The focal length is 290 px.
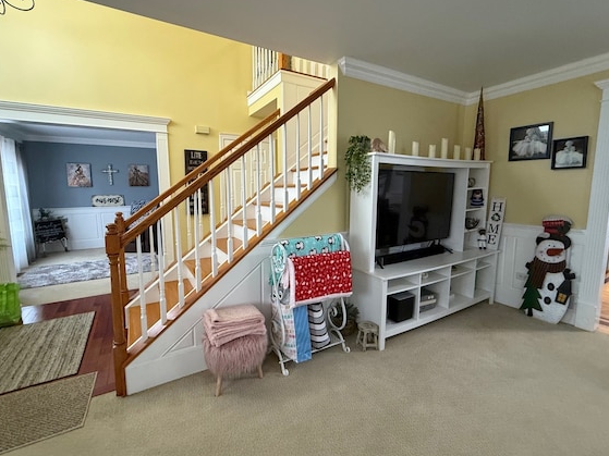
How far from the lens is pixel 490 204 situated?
342cm

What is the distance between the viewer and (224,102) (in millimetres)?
4148

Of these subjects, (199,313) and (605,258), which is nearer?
(199,313)

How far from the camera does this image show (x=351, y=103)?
8.64 feet

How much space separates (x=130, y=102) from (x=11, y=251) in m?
2.22

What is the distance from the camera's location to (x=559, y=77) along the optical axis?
2.79 metres

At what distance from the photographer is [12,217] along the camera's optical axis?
4.35 m

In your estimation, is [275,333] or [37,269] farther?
[37,269]

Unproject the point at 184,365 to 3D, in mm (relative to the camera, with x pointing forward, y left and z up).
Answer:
(2089, 880, -999)

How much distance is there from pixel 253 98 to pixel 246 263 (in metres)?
2.87

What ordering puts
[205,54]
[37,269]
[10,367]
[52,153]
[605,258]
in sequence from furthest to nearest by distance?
[52,153] > [37,269] > [205,54] > [605,258] > [10,367]

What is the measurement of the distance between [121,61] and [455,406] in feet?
16.0

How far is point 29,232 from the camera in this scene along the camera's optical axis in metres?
5.04

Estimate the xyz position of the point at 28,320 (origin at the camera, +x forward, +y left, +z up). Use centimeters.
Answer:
(290, 285, -95)

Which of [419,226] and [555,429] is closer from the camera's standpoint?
[555,429]

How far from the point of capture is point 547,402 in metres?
1.89

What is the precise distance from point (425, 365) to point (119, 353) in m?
2.19

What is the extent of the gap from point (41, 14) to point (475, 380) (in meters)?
5.52

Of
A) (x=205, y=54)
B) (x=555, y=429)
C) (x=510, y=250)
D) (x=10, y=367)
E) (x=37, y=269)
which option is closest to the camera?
(x=555, y=429)

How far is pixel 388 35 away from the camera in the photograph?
6.92 ft

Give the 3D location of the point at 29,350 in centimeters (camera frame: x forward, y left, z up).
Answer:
(236, 230, -103)

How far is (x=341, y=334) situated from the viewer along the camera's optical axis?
259 centimetres

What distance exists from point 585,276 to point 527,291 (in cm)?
47
